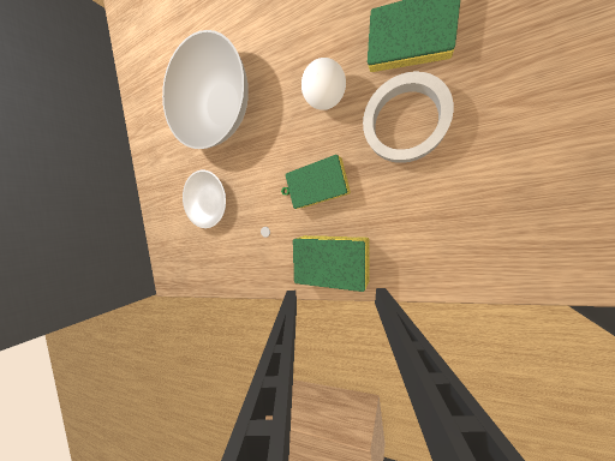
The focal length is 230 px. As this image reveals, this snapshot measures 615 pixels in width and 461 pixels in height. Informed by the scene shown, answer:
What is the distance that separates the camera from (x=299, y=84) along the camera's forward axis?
355 mm

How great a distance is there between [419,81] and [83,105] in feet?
2.231

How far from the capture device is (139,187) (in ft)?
1.744

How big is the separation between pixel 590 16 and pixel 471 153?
0.152 m

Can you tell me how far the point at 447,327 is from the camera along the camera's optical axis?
1.169 m

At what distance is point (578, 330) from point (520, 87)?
1287mm

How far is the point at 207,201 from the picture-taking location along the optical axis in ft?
1.474

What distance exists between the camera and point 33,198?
0.431 meters

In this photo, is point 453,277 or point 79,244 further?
point 79,244

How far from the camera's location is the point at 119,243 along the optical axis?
0.551 meters

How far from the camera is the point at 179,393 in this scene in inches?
82.57

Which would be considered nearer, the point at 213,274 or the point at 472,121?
the point at 472,121

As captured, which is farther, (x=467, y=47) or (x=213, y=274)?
(x=213, y=274)

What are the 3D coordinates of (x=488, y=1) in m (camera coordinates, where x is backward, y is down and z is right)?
(-0.258, -0.254, 0.200)

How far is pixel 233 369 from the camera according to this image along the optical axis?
1.795 m

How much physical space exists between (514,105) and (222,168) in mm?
424

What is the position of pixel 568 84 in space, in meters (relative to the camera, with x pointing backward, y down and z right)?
(-0.240, -0.151, 0.270)
